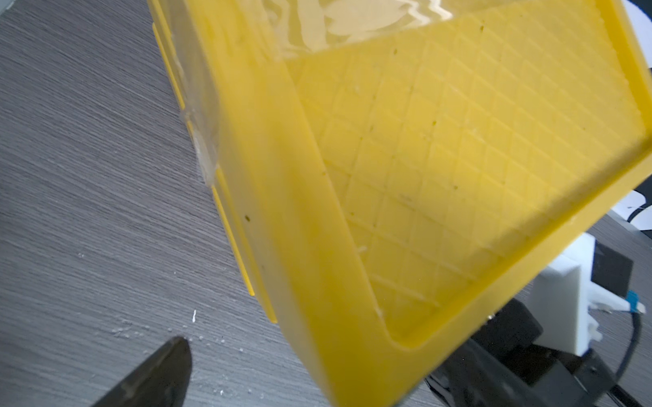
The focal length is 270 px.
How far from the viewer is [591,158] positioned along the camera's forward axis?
0.427 feet

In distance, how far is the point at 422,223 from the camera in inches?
3.66

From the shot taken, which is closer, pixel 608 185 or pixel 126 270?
pixel 608 185

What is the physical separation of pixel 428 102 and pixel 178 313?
249mm

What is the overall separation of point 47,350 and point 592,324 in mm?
370

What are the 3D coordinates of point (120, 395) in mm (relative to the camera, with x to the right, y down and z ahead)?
(-51, 44, 64)

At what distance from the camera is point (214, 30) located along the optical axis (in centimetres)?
6.1

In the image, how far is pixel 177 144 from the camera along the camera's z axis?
25.3 cm

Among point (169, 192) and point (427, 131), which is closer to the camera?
point (427, 131)

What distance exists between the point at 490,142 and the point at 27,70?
345 millimetres

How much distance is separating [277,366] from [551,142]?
0.263m

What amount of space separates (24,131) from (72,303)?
0.138 meters

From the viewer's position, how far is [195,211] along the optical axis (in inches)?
9.87

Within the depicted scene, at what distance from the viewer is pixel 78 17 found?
23.6cm

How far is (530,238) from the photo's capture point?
11.0 cm

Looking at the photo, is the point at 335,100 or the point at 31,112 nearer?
the point at 335,100

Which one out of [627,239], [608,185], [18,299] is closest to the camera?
[608,185]

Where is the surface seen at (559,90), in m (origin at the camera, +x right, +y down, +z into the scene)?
(0.106, -0.048, 0.128)

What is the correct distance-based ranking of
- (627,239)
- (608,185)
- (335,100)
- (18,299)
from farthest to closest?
(627,239) > (18,299) > (608,185) > (335,100)

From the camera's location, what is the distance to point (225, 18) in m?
0.062

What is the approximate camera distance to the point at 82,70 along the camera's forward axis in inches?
9.08

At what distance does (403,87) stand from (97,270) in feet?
0.863

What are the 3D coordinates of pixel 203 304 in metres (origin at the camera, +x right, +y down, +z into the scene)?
(-0.112, 0.086, 0.242)
